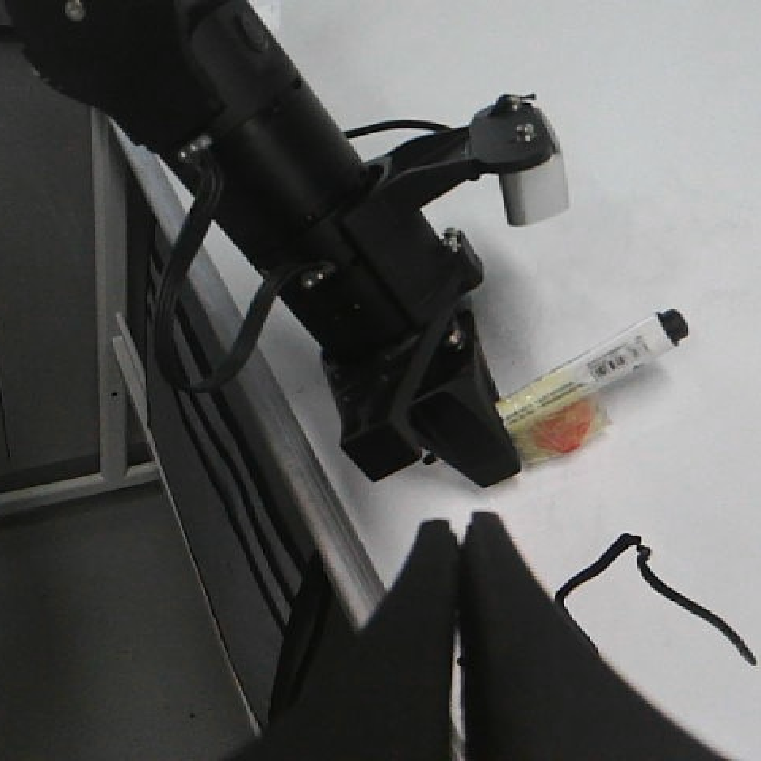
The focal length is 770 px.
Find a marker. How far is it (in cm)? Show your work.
Location: (636, 347)
Edge pixels: (502, 421), (684, 320)
Apparent span = sqrt((684 - 502)^2 + (421 - 320)^2) = 208 px
Actual span ≈ 8.9 cm
Depth = focal length * actual span / apparent span = 770 * 8.9 / 208 = 32.9 cm
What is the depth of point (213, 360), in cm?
49.0
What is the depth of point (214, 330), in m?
0.472
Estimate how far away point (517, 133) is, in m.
0.280
